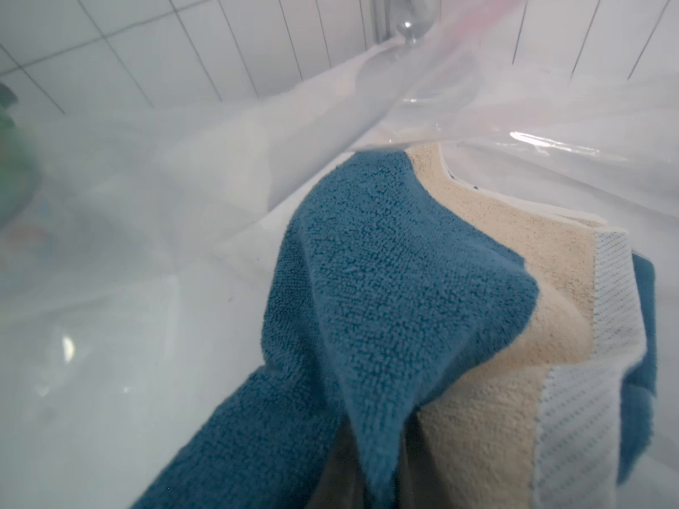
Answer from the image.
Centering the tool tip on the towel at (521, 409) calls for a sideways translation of 4.2 centimeters right.
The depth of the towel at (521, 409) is 8.7 centimeters.
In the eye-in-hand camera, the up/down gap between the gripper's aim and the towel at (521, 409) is 1.0 centimeters up.
